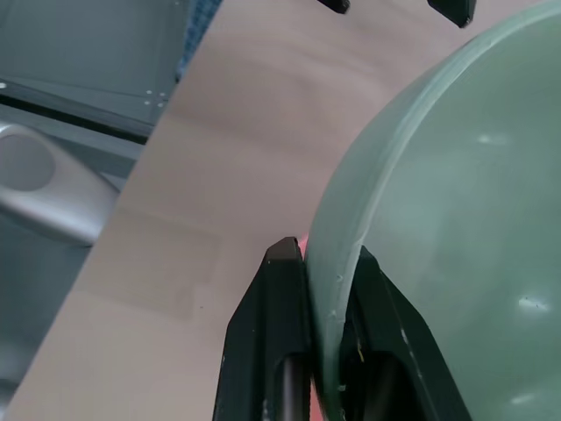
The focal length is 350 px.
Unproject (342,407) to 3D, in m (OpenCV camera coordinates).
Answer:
(0.012, 0.035, 0.062)

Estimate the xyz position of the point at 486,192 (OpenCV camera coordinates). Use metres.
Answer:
(0.076, -0.006, 0.125)

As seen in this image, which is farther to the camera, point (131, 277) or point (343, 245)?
point (131, 277)

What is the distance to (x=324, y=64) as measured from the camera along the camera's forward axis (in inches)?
12.18

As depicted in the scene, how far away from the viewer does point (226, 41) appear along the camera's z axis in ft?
0.953

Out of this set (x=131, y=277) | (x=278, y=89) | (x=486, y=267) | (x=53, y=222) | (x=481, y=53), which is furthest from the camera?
(x=53, y=222)

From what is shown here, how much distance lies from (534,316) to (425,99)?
0.127m

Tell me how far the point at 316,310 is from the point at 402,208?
65mm

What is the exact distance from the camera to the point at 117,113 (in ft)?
2.909

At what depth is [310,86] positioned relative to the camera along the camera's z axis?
0.974 ft

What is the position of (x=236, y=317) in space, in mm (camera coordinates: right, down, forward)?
(-7, 20, 64)

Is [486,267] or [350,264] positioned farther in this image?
[486,267]

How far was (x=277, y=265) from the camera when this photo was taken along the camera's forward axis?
72mm

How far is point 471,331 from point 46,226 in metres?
0.403

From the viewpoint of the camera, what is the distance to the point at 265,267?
7.2 cm

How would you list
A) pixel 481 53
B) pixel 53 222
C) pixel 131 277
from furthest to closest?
pixel 53 222 → pixel 131 277 → pixel 481 53

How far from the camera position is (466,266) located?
5.12 inches

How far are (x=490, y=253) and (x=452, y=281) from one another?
1.9 cm

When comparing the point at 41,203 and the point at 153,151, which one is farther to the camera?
the point at 41,203

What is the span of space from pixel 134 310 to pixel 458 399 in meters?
0.191

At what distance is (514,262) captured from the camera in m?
0.135

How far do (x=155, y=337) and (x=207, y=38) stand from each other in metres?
0.234

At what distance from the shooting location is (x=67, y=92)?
0.877m
